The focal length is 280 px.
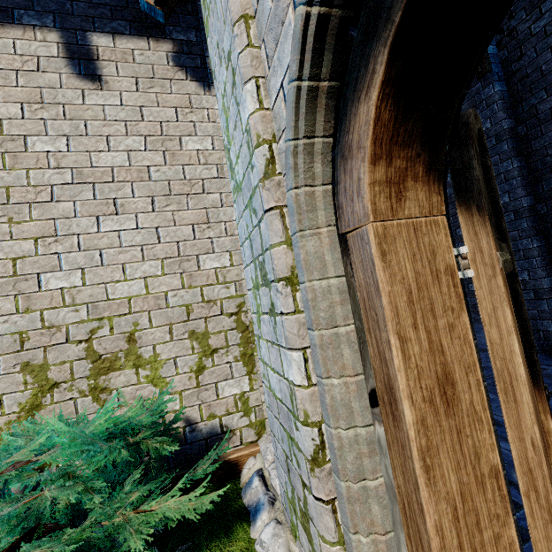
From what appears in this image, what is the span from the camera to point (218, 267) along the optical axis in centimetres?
347

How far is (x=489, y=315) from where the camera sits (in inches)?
41.6

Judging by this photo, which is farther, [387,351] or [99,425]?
[99,425]

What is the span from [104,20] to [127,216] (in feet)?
8.09

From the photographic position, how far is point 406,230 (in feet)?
3.41

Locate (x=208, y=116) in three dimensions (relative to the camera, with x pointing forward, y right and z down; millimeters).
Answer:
(3654, -878, -2073)

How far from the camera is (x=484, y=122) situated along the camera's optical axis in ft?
18.0

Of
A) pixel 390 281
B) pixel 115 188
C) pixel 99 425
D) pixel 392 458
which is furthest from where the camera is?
pixel 115 188

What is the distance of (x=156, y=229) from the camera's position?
3319 millimetres

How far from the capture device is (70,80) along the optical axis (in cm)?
325

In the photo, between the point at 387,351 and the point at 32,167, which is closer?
the point at 387,351

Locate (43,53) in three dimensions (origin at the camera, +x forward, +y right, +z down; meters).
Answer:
(3.20, -2.64, -2.53)

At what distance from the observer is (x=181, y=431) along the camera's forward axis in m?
3.15

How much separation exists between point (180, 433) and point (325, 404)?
8.84 feet

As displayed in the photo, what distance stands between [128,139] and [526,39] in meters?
6.81

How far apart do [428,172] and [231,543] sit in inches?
115

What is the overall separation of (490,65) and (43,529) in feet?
27.7

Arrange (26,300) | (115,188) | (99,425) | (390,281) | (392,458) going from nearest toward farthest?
(390,281) < (392,458) < (99,425) < (26,300) < (115,188)

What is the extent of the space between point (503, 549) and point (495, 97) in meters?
6.89

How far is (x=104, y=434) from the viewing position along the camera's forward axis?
2200 millimetres

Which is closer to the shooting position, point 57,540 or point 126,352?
point 57,540

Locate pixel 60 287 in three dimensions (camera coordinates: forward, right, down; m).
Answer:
(2.99, -2.27, 0.11)

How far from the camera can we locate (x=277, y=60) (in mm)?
1372
